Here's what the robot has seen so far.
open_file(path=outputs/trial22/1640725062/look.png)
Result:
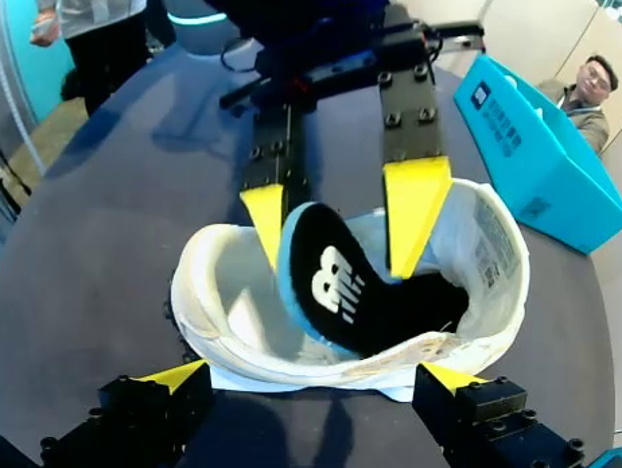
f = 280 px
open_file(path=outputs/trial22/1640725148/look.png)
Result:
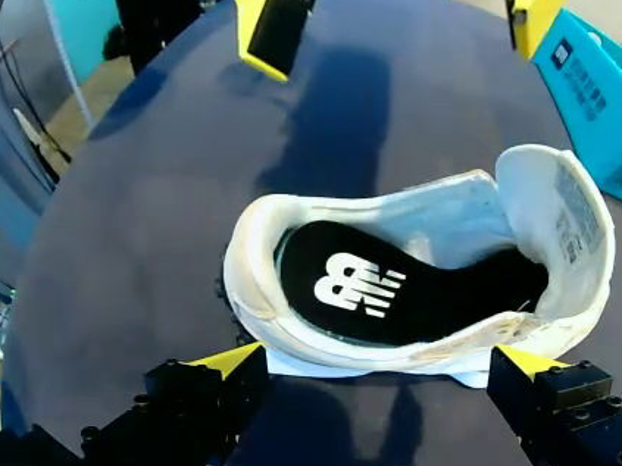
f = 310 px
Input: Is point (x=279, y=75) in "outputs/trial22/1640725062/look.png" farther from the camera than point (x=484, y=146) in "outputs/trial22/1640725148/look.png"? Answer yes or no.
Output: No
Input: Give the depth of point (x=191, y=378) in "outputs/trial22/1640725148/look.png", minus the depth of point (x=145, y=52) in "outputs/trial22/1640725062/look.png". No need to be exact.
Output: -82 cm
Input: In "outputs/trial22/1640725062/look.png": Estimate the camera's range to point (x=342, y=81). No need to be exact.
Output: 12 cm
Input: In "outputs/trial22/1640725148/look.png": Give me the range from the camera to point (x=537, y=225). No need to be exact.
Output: 12 cm
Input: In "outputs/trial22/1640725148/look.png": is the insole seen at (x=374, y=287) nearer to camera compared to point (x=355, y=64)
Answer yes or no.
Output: Yes
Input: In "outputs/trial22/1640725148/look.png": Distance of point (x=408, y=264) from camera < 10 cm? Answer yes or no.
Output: No
